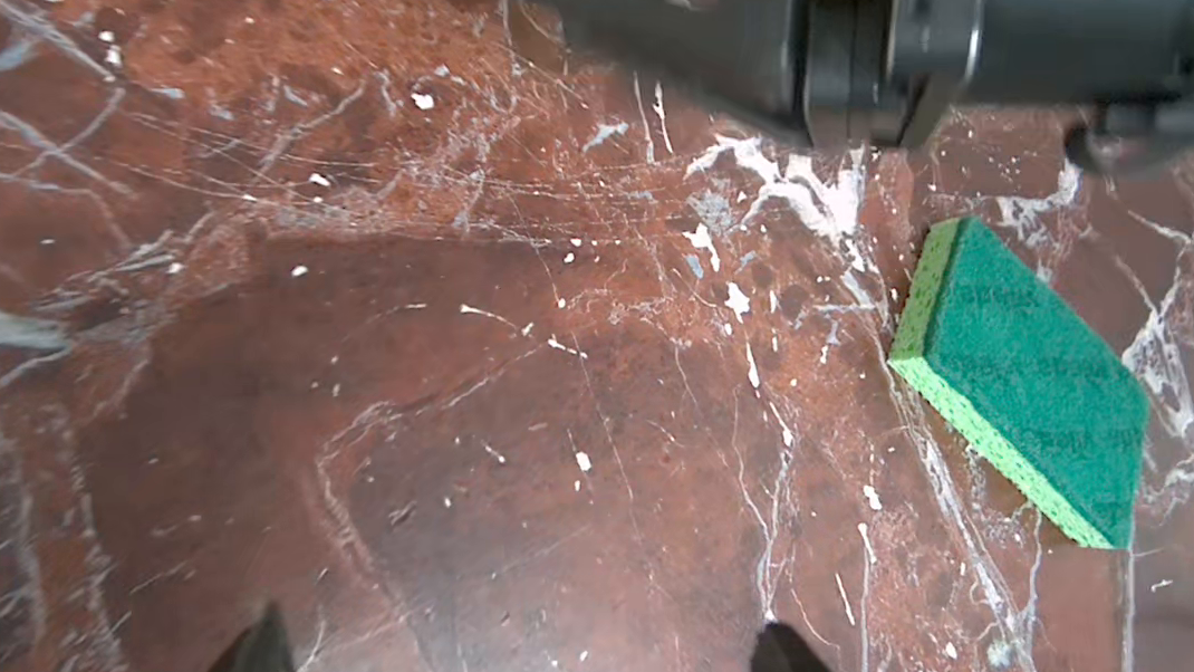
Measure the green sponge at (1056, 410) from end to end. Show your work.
True size ≈ 11.9 cm
Edge pixels: (914, 275), (1136, 487)
Size in the image = √((1136 − 914)² + (487 − 275)²) = 307 px
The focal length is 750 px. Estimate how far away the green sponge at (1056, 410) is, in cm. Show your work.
Distance = focal length × true size / size in the image = 750 × 11.9 / 307 = 29.1 cm
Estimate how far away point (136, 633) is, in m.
0.168
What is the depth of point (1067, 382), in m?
0.300
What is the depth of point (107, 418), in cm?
17.7
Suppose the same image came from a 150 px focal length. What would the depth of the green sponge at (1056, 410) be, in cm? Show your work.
Distance = focal length × true size / size in the image = 150 × 11.9 / 307 = 5.8 cm
